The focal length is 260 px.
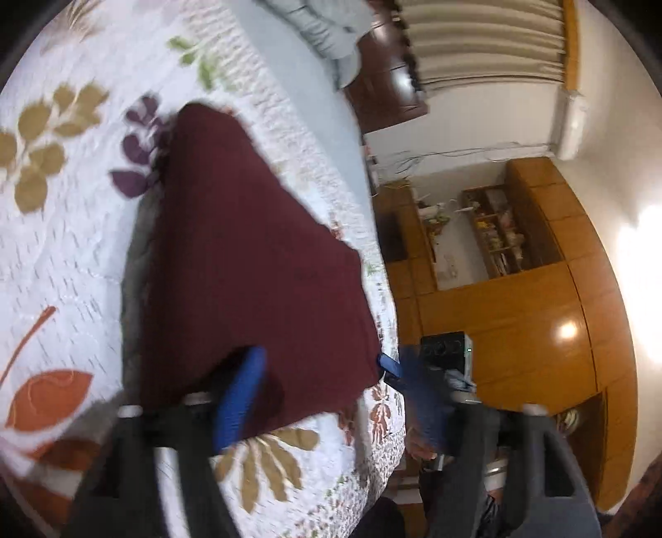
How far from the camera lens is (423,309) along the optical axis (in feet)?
5.919

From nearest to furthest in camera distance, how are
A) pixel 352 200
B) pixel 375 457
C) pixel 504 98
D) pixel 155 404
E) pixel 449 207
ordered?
pixel 155 404
pixel 375 457
pixel 352 200
pixel 504 98
pixel 449 207

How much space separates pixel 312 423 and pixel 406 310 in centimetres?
176.3

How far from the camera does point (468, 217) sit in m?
2.504

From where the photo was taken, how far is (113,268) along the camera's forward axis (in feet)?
0.246

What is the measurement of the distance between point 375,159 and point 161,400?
91.43 inches

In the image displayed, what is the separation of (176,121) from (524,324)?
6.771 ft

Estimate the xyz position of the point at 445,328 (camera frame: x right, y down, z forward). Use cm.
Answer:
(83.4, 33.5, 168.4)

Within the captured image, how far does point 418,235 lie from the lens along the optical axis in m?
2.057

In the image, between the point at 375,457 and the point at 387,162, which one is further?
the point at 387,162

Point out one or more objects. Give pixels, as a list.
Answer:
- leaf-patterned bedspread [61,256]
- dark red pants [248,256]
- grey blanket [327,25]

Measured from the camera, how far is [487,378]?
142.8 centimetres

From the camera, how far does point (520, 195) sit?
1.978 m

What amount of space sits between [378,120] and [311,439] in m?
1.976

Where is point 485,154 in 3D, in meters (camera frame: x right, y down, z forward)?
(1.560, -1.291, 1.975)

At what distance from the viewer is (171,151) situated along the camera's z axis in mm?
114

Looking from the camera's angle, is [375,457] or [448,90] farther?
[448,90]

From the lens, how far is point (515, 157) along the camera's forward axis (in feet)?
6.357
